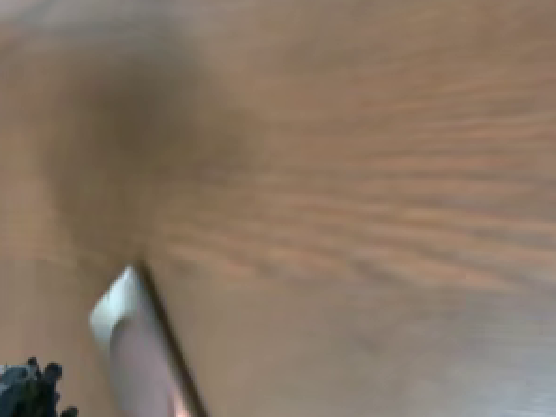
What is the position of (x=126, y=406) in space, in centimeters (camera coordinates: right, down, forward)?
(-11.5, 15.3, 49.3)

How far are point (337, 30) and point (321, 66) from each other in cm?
2.5

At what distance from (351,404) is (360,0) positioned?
247 millimetres

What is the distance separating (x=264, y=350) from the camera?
1.334 ft

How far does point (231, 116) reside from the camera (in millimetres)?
446

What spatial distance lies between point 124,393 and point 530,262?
33.5cm

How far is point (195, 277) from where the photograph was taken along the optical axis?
0.457 metres

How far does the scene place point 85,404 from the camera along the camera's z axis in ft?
1.761

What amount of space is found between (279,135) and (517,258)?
18.1 centimetres

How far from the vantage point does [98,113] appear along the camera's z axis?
0.560m

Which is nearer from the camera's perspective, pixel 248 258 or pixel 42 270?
pixel 248 258

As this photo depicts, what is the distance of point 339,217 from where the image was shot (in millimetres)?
374

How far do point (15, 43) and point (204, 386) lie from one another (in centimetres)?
45.0

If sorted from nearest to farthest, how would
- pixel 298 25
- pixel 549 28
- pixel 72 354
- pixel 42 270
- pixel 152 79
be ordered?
pixel 549 28 < pixel 298 25 < pixel 152 79 < pixel 72 354 < pixel 42 270

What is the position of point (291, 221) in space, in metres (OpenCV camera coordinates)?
(0.010, 0.008, 0.400)

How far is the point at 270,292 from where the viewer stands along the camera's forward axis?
16.05 inches

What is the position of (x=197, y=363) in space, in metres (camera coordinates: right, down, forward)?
(-0.056, 0.110, 0.449)

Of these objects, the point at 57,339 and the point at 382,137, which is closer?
the point at 382,137

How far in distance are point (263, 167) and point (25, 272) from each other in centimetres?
31.9

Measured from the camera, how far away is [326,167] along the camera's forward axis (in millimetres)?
384

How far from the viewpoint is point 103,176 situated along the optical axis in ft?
1.793

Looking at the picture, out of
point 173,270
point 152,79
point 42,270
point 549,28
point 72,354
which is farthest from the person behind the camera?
point 42,270
